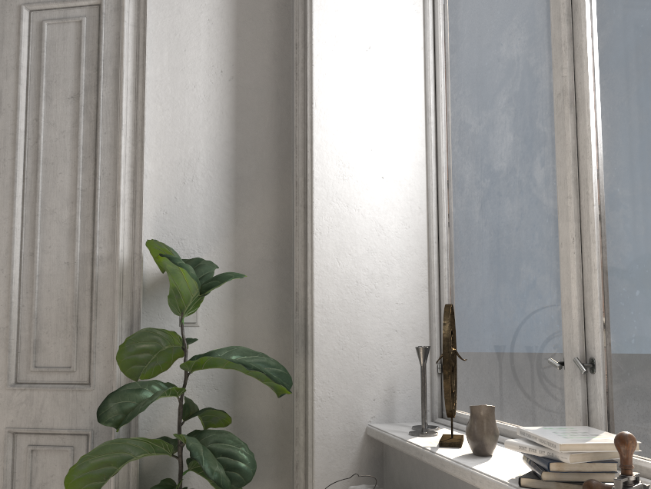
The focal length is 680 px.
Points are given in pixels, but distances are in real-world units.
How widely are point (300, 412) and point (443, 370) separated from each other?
0.79 metres

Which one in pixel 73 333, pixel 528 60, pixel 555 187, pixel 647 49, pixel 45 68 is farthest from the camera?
pixel 45 68

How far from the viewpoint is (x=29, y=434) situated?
2.70 meters

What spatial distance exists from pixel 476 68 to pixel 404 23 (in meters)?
0.48

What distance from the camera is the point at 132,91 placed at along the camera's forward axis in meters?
2.80

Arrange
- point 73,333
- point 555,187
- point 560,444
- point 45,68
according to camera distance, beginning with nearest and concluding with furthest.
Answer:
point 560,444
point 555,187
point 73,333
point 45,68

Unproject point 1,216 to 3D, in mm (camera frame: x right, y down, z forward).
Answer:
(-1346, -117, 2816)

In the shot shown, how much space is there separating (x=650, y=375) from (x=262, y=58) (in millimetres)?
2062

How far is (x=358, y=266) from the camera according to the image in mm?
2570

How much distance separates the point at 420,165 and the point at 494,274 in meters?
0.63

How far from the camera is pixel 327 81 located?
104 inches

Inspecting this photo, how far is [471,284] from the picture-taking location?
239cm

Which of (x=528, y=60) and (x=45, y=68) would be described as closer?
(x=528, y=60)

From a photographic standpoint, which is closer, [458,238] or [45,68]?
[458,238]

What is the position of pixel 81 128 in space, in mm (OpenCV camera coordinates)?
(-1009, -482, 2821)

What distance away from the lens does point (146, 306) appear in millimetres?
2710

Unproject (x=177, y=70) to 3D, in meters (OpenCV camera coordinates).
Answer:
(-0.62, -0.73, 2.86)

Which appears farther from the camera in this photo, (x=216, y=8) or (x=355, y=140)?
(x=216, y=8)

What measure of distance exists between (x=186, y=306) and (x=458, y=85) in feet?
4.18

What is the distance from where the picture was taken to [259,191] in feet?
9.46

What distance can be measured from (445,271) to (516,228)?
0.50 m

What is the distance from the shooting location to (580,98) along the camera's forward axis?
1787mm

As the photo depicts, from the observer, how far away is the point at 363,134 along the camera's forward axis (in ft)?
8.66
